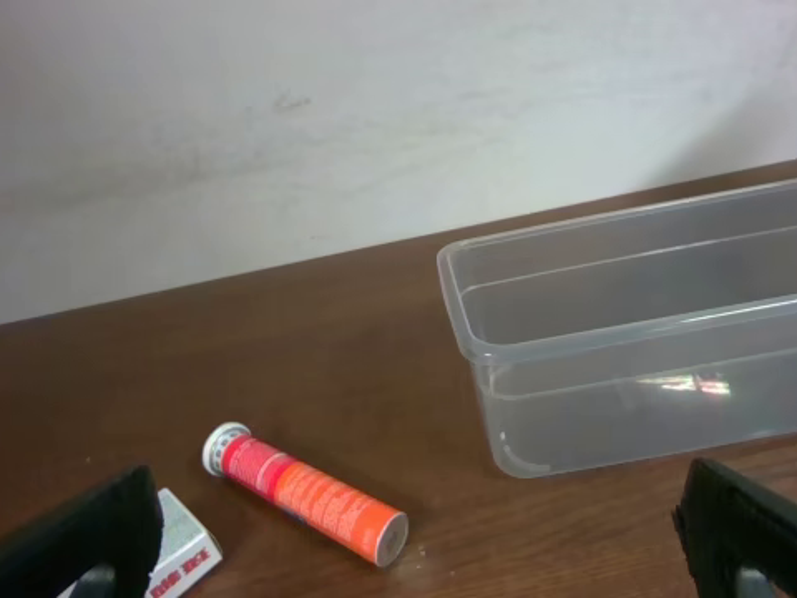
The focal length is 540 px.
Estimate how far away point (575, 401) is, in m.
0.269
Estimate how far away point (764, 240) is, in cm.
35.1
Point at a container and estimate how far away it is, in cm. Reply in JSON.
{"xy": [724, 318], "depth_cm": 24.6}
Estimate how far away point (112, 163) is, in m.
0.551
